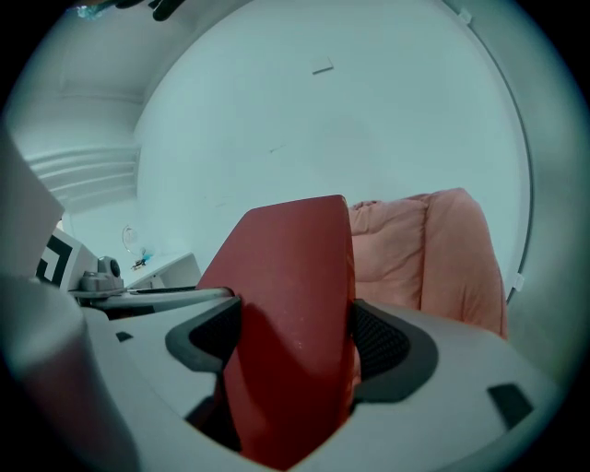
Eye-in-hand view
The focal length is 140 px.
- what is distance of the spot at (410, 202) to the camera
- 29.8 centimetres
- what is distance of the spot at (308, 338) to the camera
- 6.8 centimetres
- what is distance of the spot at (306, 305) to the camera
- 8.3 centimetres
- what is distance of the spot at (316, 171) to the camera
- 47.6 centimetres
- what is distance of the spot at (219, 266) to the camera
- 12.5 centimetres
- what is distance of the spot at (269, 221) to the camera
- 14.4 centimetres
